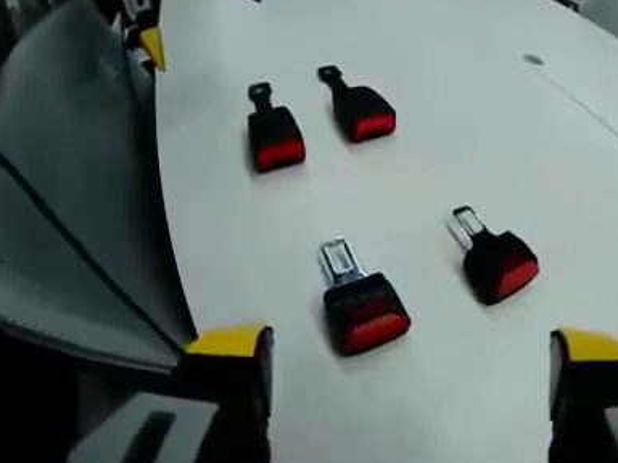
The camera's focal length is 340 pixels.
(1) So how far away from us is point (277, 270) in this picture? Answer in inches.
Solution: 10.5 inches
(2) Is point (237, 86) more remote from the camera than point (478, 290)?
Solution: Yes
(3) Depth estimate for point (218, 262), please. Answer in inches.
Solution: 10.8 inches
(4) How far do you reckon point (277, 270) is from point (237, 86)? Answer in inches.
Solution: 10.6 inches
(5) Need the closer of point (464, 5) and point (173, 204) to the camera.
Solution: Point (173, 204)
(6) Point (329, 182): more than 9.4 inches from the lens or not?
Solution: Yes
